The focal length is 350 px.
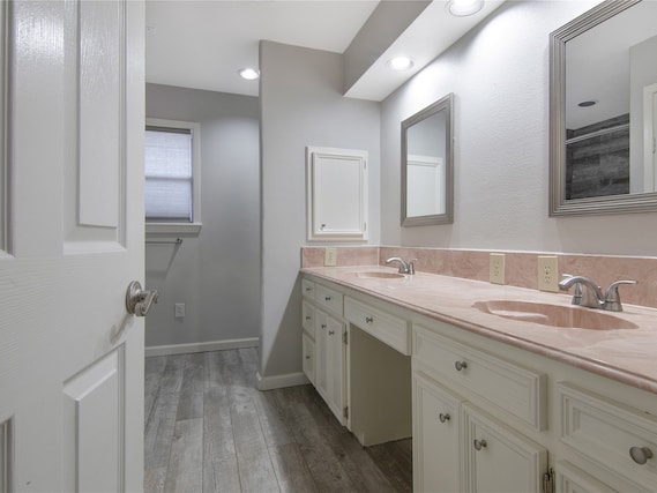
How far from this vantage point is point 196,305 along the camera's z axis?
3217 millimetres

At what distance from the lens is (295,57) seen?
8.12 feet

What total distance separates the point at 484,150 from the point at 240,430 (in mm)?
1898

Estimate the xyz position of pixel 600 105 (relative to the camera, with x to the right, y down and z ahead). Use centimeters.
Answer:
(91, -47, 113)

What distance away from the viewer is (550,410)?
67cm

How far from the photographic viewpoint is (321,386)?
208 cm

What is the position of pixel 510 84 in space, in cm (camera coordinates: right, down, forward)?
(79, -70, 148)

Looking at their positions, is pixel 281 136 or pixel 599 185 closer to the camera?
pixel 599 185

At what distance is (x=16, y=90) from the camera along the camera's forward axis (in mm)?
400

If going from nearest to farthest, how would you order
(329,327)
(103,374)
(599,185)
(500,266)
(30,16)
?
(30,16) → (103,374) → (599,185) → (500,266) → (329,327)

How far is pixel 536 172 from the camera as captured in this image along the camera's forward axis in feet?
4.50

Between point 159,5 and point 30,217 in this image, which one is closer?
point 30,217

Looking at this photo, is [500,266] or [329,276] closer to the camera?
[500,266]

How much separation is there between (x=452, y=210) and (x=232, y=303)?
2.27 metres

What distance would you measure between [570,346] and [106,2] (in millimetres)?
1050

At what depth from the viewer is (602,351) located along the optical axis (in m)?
0.61

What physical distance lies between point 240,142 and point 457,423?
3.03 m

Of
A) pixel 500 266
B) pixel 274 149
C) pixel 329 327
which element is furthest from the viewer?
pixel 274 149

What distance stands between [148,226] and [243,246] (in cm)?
81

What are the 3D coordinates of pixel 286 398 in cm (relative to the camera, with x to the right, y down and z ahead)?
(-27, 99, 226)

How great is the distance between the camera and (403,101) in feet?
7.73

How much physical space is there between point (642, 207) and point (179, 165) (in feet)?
10.6

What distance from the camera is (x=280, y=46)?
8.03 feet
